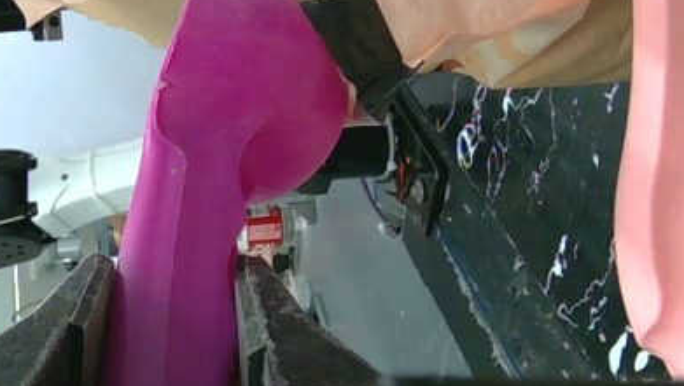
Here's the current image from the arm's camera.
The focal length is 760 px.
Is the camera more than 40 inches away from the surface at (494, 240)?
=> Nope
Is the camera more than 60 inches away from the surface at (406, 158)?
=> Nope
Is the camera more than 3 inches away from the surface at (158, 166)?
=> Yep
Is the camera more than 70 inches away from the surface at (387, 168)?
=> Nope
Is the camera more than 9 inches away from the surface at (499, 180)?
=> Yep
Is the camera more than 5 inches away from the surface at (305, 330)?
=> Nope
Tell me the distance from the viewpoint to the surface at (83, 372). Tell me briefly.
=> Roughly 3.8 inches.
